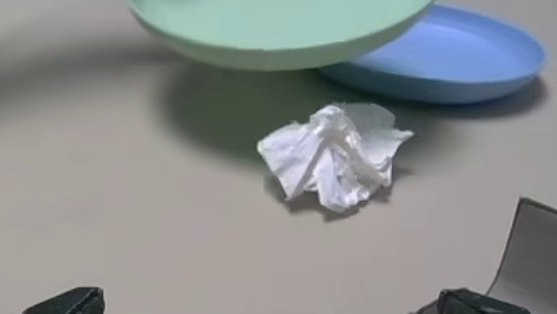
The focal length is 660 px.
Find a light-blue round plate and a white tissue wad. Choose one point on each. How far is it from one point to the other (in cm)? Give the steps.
Light-blue round plate: at (461, 55), depth: about 52.0 cm
White tissue wad: at (337, 156), depth: about 34.6 cm
Difference in the image plane: about 17.1 cm
Depth difference = 52.0 - 34.6 = 17.4 cm
Straight-line distance = sqrt(difference in the image plane^2 + depth difference^2) = sqrt(17.1^2 + 17.4^2) = 24.4 cm
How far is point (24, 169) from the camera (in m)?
0.34
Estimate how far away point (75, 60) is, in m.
0.47
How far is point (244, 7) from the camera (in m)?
0.41
